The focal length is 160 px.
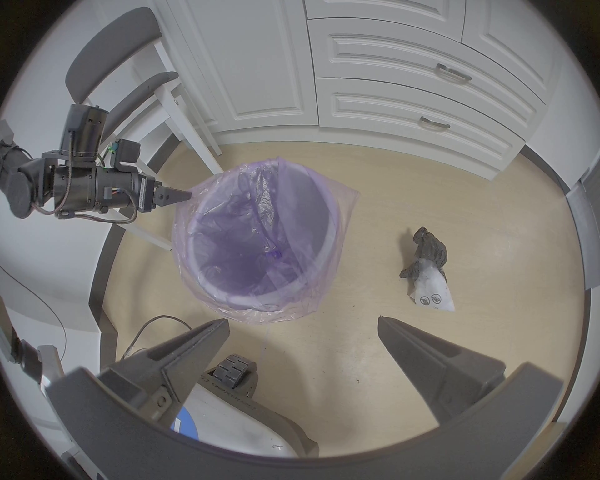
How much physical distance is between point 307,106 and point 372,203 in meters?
0.403

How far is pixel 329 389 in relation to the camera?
30.2cm

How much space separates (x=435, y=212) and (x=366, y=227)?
249mm

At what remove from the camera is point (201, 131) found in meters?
0.638

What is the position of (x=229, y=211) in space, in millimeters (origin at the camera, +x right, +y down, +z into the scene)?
(-122, -51, 265)

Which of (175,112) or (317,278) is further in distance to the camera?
(175,112)

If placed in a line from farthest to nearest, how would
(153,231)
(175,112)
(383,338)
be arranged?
(153,231) → (175,112) → (383,338)

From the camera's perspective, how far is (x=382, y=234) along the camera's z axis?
42.7 centimetres

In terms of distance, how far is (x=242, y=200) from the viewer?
27.3 cm

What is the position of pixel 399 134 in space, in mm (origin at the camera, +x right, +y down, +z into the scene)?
(353, -374, 454)

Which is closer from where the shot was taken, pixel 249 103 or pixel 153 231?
pixel 249 103

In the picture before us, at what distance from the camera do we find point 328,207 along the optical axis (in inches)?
8.16

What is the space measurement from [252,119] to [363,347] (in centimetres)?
85.2

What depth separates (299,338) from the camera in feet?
1.186

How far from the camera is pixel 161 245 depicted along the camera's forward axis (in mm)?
478

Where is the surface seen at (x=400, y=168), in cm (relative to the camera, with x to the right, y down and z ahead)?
(36.7, -26.0, 50.3)

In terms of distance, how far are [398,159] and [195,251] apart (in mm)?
690

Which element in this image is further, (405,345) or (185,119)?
(185,119)

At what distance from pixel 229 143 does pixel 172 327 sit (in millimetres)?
843

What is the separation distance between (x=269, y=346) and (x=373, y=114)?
759 mm

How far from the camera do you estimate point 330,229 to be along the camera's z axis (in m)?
0.194

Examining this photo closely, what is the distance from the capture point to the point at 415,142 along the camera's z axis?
0.460 metres

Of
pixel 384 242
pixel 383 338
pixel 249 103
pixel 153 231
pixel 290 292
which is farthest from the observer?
pixel 153 231
